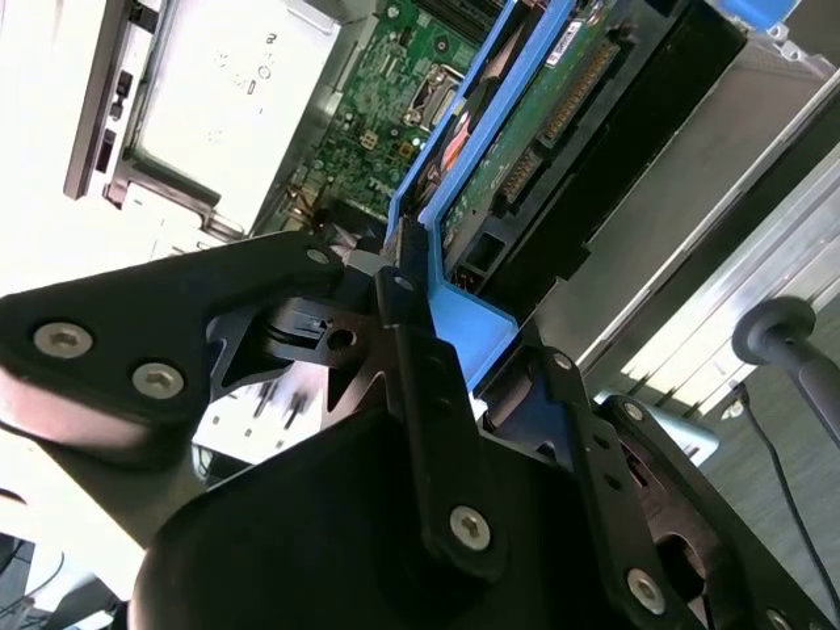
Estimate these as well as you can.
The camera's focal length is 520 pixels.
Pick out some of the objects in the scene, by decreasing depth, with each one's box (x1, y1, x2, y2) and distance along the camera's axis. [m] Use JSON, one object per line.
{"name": "green circuit board", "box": [291, 0, 475, 219], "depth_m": 0.399}
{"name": "green circuit board", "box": [441, 3, 618, 251], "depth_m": 0.114}

